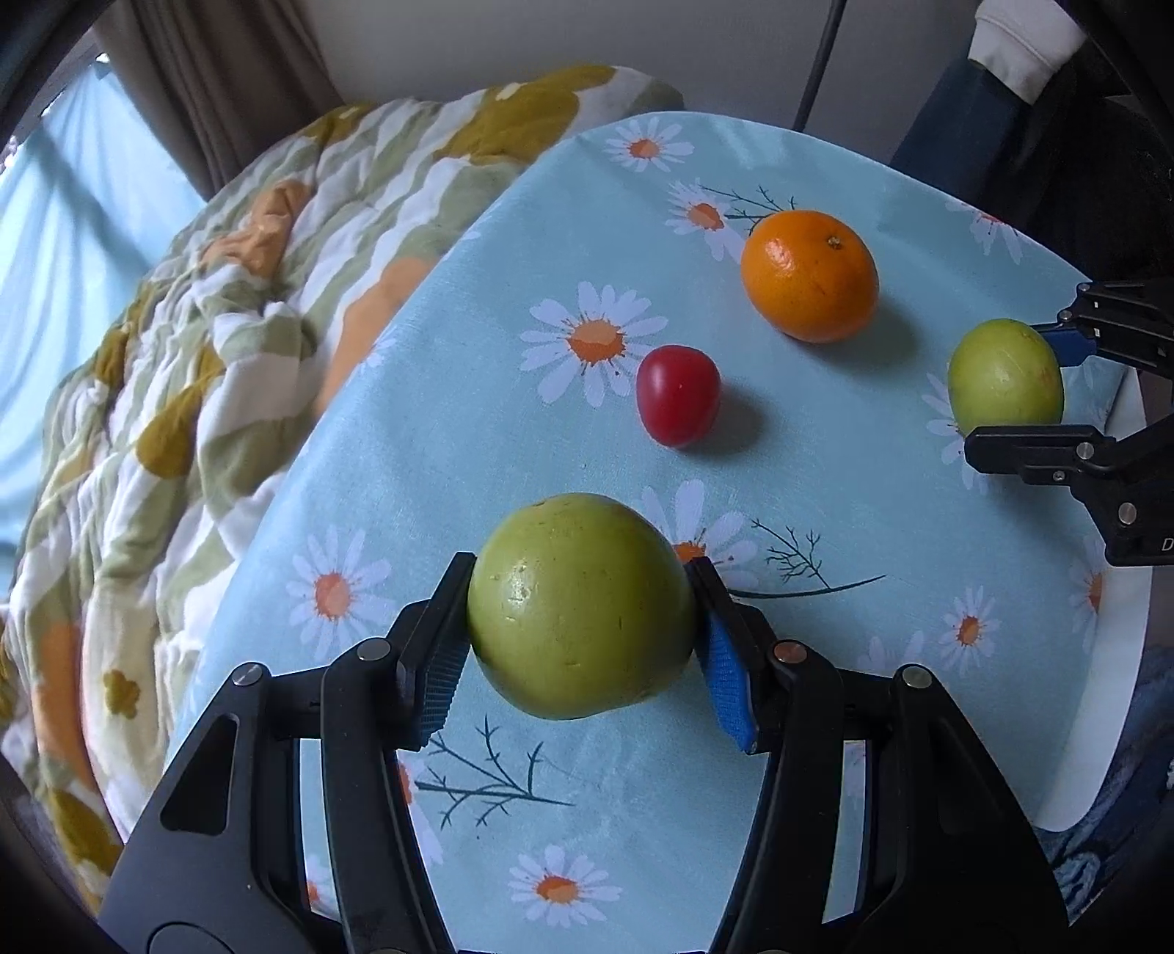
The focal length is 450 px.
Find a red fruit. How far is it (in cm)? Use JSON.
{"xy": [679, 382], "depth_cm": 14.4}
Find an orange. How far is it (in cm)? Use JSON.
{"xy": [808, 273], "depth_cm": 14.1}
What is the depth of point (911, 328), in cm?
16.9
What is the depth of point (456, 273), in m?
0.208
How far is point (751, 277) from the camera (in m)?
0.161
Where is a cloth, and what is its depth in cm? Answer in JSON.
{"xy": [601, 833], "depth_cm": 11.0}
